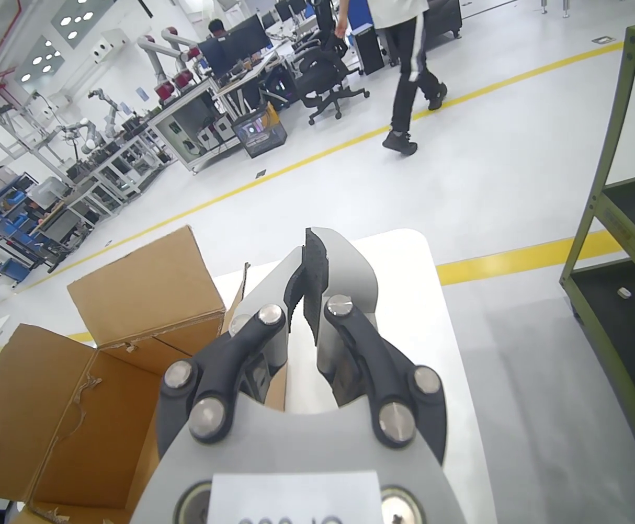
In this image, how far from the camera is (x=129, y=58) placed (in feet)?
14.063

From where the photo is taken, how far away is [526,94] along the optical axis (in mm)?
1510

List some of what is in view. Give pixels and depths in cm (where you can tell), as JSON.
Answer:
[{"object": "black office chair", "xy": [325, 82], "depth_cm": 239.9}, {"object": "green cart", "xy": [610, 300]}]

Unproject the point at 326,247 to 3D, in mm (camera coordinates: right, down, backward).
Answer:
(2, -6, -110)

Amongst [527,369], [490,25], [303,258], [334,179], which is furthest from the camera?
[490,25]

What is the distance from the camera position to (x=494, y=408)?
743mm

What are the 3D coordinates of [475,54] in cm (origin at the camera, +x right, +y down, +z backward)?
(145.3, -190.1, -212.5)

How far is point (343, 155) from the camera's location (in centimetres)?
202.6

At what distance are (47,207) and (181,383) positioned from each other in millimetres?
6409

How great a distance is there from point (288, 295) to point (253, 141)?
10.076 ft

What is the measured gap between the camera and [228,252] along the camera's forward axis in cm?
187.6

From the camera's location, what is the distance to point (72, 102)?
4.661m

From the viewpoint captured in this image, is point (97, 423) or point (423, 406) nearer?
point (423, 406)

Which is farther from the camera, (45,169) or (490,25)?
(45,169)

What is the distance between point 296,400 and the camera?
0.384m

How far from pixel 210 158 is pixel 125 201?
7.600 feet

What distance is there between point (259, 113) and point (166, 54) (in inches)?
64.54

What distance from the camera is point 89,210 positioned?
14.154 ft
